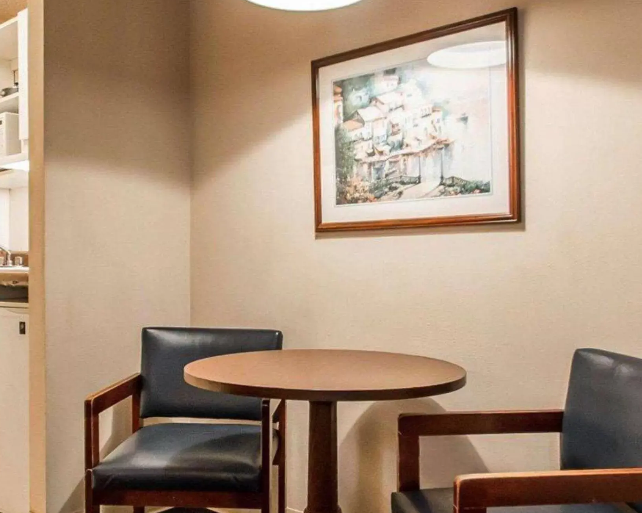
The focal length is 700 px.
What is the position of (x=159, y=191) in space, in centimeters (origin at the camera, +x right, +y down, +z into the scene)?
(-69, -28, 297)

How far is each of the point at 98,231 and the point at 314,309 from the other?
908 mm

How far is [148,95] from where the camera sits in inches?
116

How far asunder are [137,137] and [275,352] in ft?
3.91

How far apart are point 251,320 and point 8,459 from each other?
1.14 meters

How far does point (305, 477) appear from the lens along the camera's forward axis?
8.68 feet

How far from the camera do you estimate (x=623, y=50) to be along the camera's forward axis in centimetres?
201

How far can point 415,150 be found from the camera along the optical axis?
2.39 m

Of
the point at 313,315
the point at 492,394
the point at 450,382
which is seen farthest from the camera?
the point at 313,315

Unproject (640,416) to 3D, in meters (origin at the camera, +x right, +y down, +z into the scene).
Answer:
(0.69, 0.36, 1.60)

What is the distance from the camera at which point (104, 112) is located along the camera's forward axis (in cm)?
276

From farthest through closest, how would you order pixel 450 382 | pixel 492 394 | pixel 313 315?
pixel 313 315
pixel 492 394
pixel 450 382

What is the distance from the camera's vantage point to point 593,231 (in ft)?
6.68

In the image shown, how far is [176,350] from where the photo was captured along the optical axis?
249 centimetres

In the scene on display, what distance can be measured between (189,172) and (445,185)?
1.25 metres

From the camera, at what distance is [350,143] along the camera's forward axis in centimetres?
255

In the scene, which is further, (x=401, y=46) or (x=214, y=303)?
(x=214, y=303)

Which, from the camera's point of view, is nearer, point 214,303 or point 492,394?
point 492,394

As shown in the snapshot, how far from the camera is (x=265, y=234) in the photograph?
2801 mm

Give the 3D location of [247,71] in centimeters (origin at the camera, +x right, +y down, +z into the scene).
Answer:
(-30, -74, 290)

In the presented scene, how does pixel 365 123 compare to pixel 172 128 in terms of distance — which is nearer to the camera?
pixel 365 123

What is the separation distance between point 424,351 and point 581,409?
0.63 m

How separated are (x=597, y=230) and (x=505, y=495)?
0.96 m
